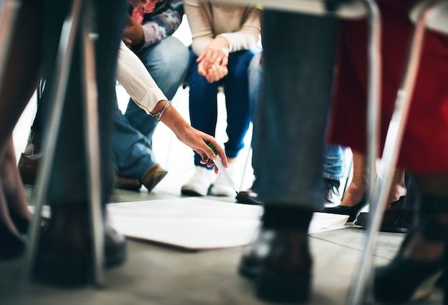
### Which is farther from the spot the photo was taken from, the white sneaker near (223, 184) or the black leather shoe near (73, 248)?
The white sneaker is the farther one.

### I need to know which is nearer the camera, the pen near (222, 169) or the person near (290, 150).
The person sits closer.

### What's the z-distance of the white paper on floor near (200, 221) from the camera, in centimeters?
Looks like 155.2 centimeters.

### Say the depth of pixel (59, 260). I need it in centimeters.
It's roughly 100.0 centimeters from the lens.

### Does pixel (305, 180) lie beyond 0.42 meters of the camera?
Yes

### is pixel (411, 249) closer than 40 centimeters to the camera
No

